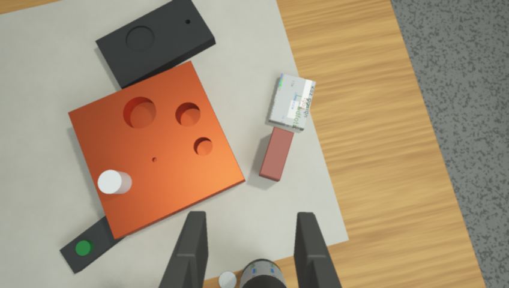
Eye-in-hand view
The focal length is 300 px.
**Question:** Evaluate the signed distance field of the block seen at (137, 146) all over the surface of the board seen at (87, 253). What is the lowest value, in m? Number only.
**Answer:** 0.004

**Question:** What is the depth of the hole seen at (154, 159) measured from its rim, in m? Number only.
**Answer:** 0.006

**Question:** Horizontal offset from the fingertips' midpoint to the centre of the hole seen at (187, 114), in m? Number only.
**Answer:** 0.138

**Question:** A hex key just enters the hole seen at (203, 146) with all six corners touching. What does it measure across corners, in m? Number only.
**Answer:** 0.023

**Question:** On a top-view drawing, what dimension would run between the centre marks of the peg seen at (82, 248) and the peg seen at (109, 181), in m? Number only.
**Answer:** 0.089

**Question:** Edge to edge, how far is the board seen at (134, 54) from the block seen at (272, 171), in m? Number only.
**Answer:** 0.149

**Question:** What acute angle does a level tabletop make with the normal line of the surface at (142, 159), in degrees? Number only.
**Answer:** 90

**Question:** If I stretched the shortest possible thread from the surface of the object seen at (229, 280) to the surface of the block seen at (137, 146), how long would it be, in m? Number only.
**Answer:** 0.089

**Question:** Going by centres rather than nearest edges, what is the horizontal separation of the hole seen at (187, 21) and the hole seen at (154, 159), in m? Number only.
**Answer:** 0.193

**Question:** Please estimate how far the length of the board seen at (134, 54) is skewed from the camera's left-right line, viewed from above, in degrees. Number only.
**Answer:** 31

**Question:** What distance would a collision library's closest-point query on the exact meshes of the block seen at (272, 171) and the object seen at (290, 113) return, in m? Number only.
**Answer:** 0.013

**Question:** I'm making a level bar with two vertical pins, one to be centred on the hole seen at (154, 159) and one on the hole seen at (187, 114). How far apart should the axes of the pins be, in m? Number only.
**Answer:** 0.066

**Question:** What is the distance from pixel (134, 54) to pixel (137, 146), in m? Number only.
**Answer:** 0.133

